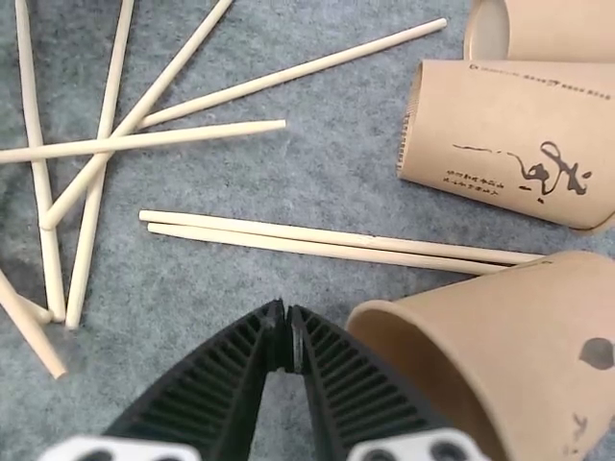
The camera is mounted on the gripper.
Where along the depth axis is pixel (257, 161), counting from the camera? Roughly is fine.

It's 21 centimeters away.

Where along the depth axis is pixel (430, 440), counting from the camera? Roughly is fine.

It's 7 centimeters away.

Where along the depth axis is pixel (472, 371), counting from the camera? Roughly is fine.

It's 10 centimeters away.

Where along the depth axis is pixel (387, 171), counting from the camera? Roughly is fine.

It's 21 centimeters away.

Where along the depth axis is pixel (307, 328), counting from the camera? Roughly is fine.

It's 12 centimeters away.

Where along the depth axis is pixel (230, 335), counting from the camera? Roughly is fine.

It's 11 centimeters away.

